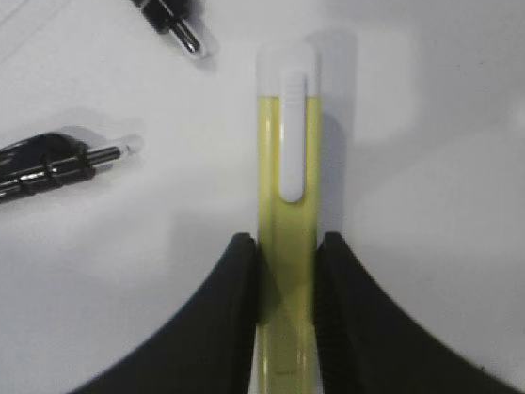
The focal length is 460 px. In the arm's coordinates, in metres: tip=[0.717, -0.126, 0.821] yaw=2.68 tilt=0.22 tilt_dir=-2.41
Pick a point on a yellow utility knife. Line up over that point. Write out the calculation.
Yellow utility knife: pixel (287, 254)
Spot straight below the gripper: (284, 247)
Gap right in the picture: about 0.000 m
Gap up in the picture: about 0.003 m
Picture right, in the arm's axes = (cos(yaw), sin(yaw)) = (cos(2.68), sin(2.68)) = (-0.895, 0.445)
Picture up, in the arm's axes = (-sin(yaw), cos(yaw)) = (-0.445, -0.895)
Move = gap right * picture right + gap up * picture up = 0.000 * (-0.895, 0.445) + 0.003 * (-0.445, -0.895) = (-0.001, -0.003) m
Goal = tip + move = (0.717, -0.126) + (-0.001, -0.003) = (0.716, -0.129) m
Length of the move = sqrt((-0.001)^2 + (-0.003)^2) = 0.003 m
Already lined up (within 0.02 m)? 0.003 < 0.02, so yes
